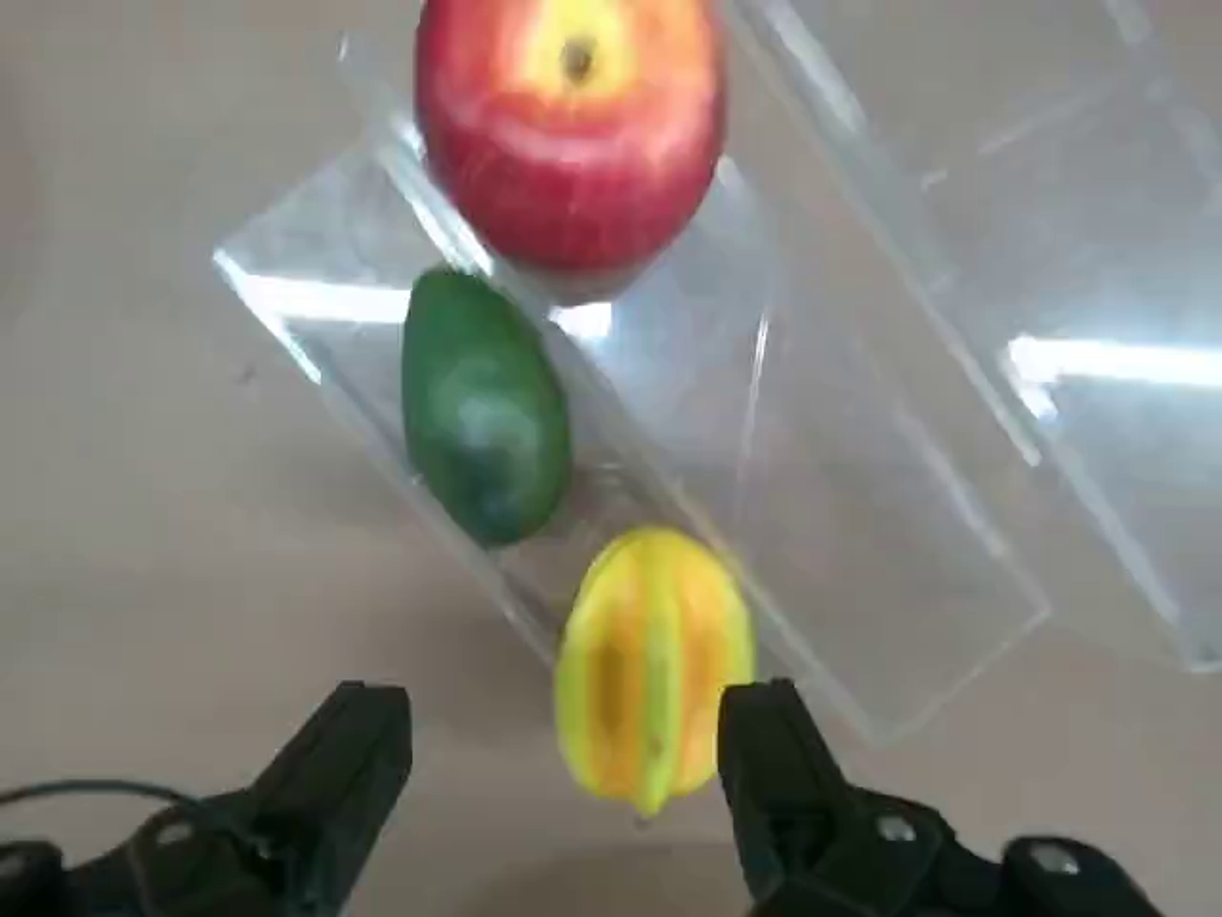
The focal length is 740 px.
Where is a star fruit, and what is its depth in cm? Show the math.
Position in the image: (652, 661)
Endpoints: (600, 796), (703, 545)
Size in the image = √((703 - 600)² + (796 - 545)²) = 271 px
Real size ≈ 9.7 cm
Distance = focal length × real size / size in the image = 740 × 9.7 / 271 = 26.5 cm
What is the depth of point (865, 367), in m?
0.33
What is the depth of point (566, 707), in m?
0.26
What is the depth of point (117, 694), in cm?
31.8
